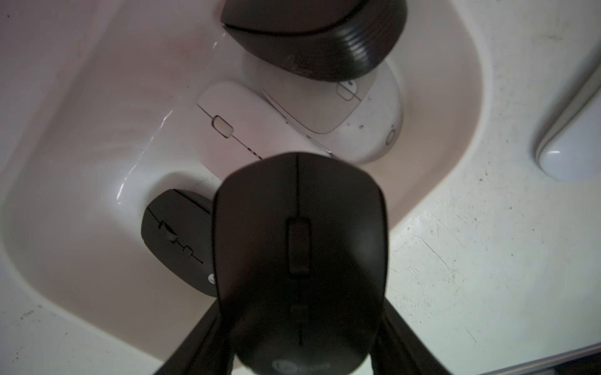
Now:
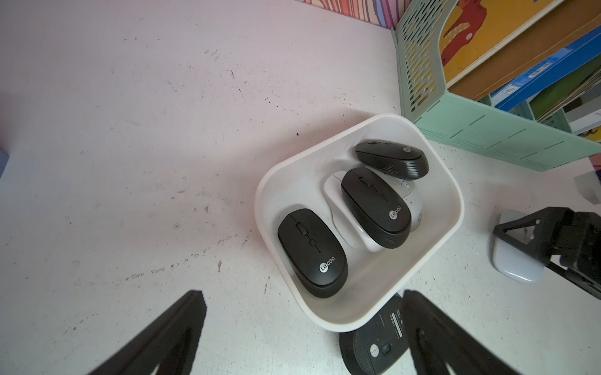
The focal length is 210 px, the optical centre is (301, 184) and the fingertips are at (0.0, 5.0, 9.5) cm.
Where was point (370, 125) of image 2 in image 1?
out of view
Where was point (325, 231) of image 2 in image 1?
[201, 223]
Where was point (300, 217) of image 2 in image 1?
[161, 211]
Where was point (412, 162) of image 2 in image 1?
[351, 28]
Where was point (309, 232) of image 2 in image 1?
[177, 234]
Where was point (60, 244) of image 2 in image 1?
out of view
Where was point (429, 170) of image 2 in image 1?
[405, 21]
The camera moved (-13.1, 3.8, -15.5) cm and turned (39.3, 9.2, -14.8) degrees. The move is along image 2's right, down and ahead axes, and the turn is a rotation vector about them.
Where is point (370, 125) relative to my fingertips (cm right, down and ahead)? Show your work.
Match in image 1: out of view, so can't triangulate
Estimated depth ~ 28.3 cm
Right of the camera ~ 9.2 cm
Down from the camera ~ -7.5 cm
Offset = (right, down, depth) - fingertips = (9.2, -7.5, 28.3) - (0.0, 5.0, 9.5) = (9.2, -12.5, 18.8) cm
Between the fingers? no
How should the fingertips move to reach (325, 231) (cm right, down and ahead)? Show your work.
Match in image 1: (201, 223)
Lens distortion: small
With the camera's turn undone = (201, 223) rotated by (-39.3, -9.2, 14.8) degrees = (55, 391)
Shift in x = 55 - 325 = -270 px
Pixels from centre = 55 - 301 = -246 px
Depth = (focal length * move right - pixels from centre * move ahead) / shift = (210 * (-13.1) - (-246) * (-15.5)) / (-270) = (-2751 - 3813) / (-270) = -6564 / (-270) = 24.3 cm
Right of the camera ~ 2.8 cm
Down from the camera ~ 5.1 cm
Offset = (right, down, depth) - fingertips = (2.8, 5.1, 24.3) - (0.0, 5.0, 9.5) = (2.8, 0.1, 14.8) cm
Between the fingers? no
